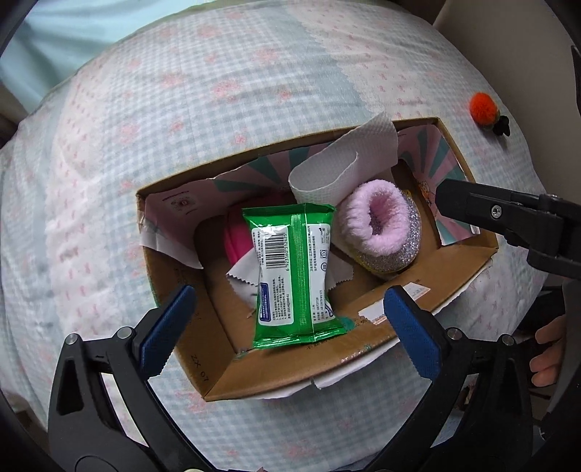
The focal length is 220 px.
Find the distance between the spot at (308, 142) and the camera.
~0.176 m.
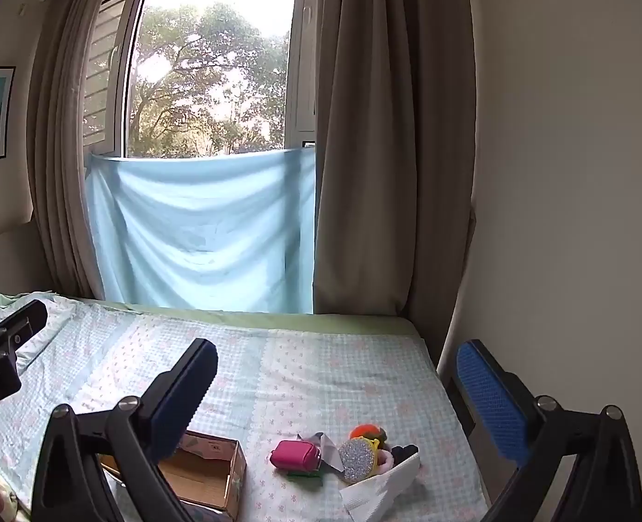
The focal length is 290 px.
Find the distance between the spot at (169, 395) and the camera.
~0.072 m.
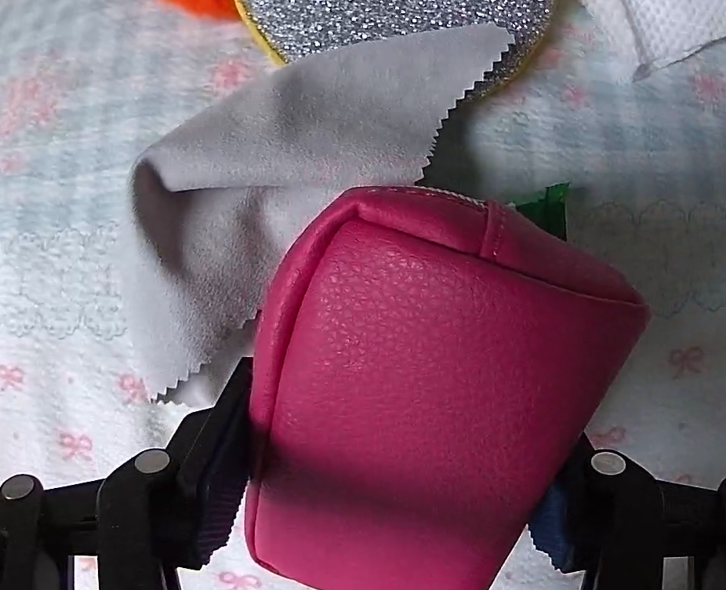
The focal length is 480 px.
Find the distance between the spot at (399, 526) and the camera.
~0.084 m.
